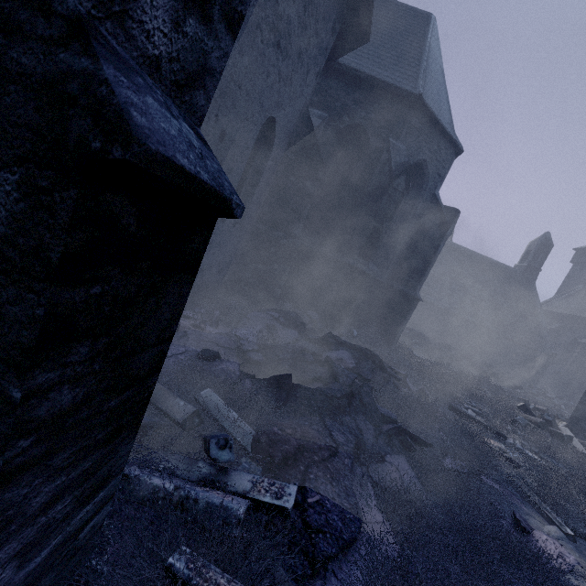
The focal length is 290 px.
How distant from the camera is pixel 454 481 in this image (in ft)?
10.8

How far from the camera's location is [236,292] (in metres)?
7.42

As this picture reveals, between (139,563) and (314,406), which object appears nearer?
(139,563)

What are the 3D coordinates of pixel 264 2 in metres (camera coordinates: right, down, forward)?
(-0.37, -3.71, 3.73)

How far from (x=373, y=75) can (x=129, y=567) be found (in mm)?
10851

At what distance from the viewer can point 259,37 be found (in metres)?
3.98

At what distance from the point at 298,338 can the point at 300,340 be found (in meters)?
0.08

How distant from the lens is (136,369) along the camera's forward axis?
1.12 m

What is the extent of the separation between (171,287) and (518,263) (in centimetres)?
3469

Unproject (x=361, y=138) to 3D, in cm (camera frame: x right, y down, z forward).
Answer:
(216, -488, 927)

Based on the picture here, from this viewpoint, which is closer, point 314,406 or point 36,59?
point 36,59

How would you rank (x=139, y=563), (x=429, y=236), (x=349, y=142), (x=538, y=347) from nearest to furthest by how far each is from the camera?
(x=139, y=563) → (x=349, y=142) → (x=429, y=236) → (x=538, y=347)

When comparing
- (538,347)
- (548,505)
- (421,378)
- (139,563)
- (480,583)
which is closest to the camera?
(139,563)

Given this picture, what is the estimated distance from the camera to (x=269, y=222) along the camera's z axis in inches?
283

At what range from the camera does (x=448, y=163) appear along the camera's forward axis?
10.1 meters

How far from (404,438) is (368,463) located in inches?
43.0

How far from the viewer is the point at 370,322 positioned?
34.1 feet

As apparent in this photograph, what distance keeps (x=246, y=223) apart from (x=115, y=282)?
6020mm

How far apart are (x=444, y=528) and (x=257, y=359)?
252 cm

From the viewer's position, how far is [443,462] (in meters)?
3.77

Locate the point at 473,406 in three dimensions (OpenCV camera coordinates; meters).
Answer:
(5.23, 3.27, 8.48)

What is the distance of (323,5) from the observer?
5.39 meters

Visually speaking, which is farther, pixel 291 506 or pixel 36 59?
pixel 291 506
